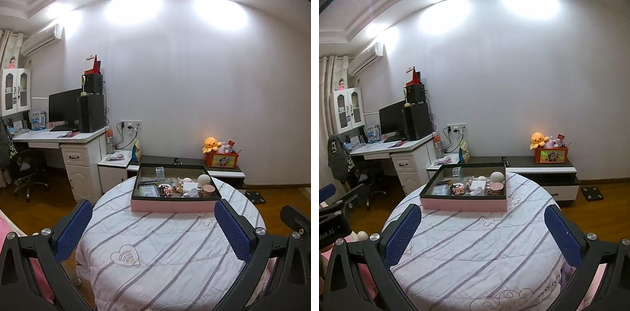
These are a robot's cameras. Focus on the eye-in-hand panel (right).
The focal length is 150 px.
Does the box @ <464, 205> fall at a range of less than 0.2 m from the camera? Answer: No
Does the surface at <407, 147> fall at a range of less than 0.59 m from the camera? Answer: No
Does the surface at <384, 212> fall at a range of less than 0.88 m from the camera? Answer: No
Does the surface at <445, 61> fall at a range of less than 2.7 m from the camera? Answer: Yes
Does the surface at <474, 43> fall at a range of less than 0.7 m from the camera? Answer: No
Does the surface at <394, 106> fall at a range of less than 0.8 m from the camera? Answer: No
